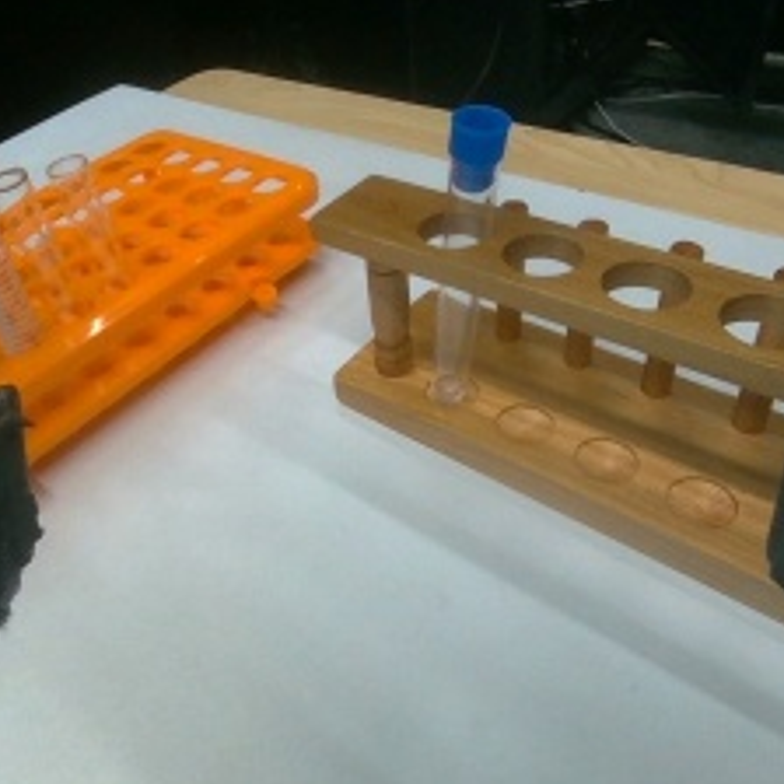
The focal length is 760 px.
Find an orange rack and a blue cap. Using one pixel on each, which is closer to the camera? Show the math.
Orange rack: at (204, 201), depth ≈ 36.3 cm
Blue cap: at (477, 120), depth ≈ 21.1 cm
Compare the depths: 21.1 < 36.3
Answer: blue cap
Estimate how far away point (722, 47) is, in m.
1.55
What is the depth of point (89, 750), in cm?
21.4
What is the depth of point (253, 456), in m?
0.29
